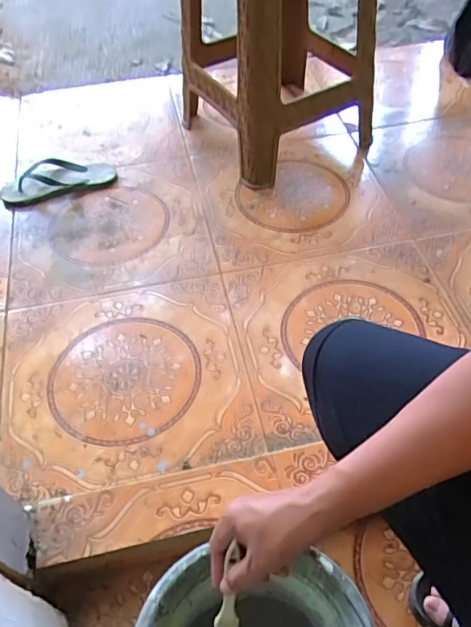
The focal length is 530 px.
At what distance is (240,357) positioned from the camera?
900 mm

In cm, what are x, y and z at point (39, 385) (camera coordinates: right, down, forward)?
(-32.1, 11.9, 88.7)

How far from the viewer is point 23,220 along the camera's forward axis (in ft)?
3.815

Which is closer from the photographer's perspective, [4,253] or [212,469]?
[212,469]

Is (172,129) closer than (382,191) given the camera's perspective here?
No

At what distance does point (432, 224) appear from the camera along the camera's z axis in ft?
3.621

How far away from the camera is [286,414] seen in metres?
0.829

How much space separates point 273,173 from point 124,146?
40.1 centimetres

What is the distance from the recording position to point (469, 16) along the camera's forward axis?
4.505 feet

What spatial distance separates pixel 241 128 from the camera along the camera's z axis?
1.128 m

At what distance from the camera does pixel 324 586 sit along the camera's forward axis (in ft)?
1.869

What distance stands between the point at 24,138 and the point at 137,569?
1079 mm

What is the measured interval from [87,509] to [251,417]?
10.68 inches

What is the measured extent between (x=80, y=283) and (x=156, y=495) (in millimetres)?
479

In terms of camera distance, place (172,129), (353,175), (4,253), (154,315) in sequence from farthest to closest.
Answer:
(172,129) → (353,175) → (4,253) → (154,315)

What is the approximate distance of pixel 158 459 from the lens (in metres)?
0.788

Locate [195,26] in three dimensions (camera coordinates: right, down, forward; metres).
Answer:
(-0.086, -0.626, 1.209)

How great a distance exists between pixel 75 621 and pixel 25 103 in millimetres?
1282

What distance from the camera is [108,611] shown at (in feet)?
2.258

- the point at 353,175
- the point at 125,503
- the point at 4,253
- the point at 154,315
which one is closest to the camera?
the point at 125,503

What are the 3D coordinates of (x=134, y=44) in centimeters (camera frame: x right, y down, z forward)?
(-31.2, -83.1, 172.5)

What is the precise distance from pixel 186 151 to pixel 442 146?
0.608 metres

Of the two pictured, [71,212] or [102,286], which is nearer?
[102,286]
